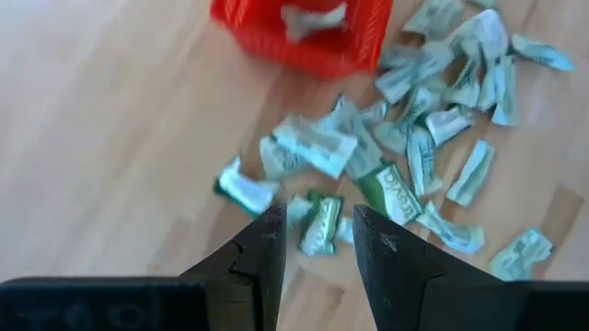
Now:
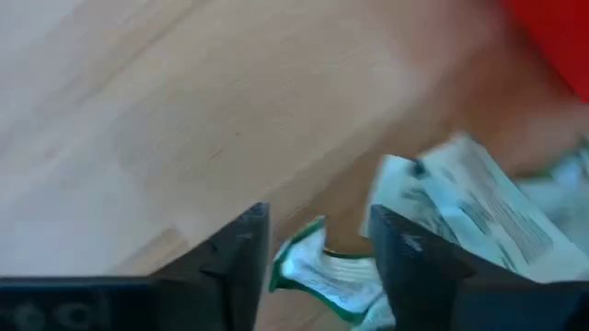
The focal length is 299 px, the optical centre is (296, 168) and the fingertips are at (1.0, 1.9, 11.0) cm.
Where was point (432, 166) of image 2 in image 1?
[278, 134]
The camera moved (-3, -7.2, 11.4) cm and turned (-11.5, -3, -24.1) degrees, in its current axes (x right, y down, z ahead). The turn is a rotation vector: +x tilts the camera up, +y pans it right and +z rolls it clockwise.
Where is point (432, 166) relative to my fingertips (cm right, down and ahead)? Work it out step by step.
Match in image 1: (278, 134)
Lens distortion: small
Without the rotation = (278, 134) rotated by (11.5, 3, 24.1) degrees = (322, 71)
Disparity in x = 322 - 432 = -110 px
Pixels from centre = 322 - 296 = 26 px
Depth = (focal length × move right - pixels from centre × move ahead) / disparity = (299 × (-3) - 26 × 11.4) / (-110) = (-897 - 296.4) / (-110) = -1193.4 / (-110) = 10.8 cm
Right of the camera = (x - centre x) × depth / focal length = (432 - 296) × 10.8 / 299 = 4.9 cm
Down from the camera = (y - centre y) × depth / focal length = (166 - 168) × 10.8 / 299 = -0.1 cm
From the fingertips = (right, down, depth) - fingertips = (4.9, -0.1, 10.8) - (1.0, 1.9, 11.0) = (3.9, -2.0, -0.2) cm
Between the fingers? no
